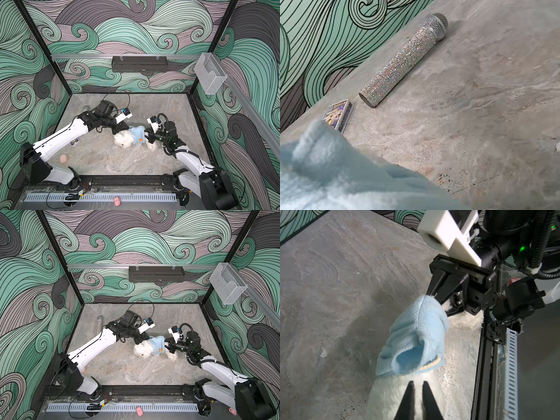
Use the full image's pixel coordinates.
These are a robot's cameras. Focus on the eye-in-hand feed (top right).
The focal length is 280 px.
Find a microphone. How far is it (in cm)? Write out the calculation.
Location: (403, 58)
Edges: (365, 103), (445, 17)
Apparent size = √((445 − 365)² + (103 − 17)²) = 117 px
Physical size ≈ 22.8 cm
Distance from the camera = focal length × physical size ÷ apparent size = 280 × 22.8 ÷ 117 = 54.6 cm
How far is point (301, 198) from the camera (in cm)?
8.6
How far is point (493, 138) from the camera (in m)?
0.354
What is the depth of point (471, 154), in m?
0.353
